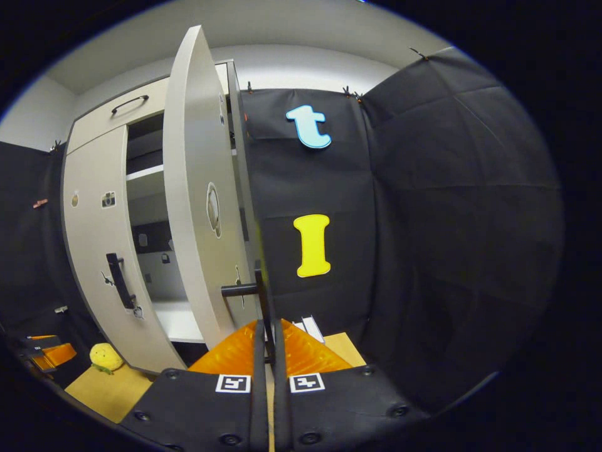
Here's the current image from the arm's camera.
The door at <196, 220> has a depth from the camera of 0.105 metres.
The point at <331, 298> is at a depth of 0.815 metres.
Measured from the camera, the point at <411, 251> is 0.740 metres away.
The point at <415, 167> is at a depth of 0.682 metres.
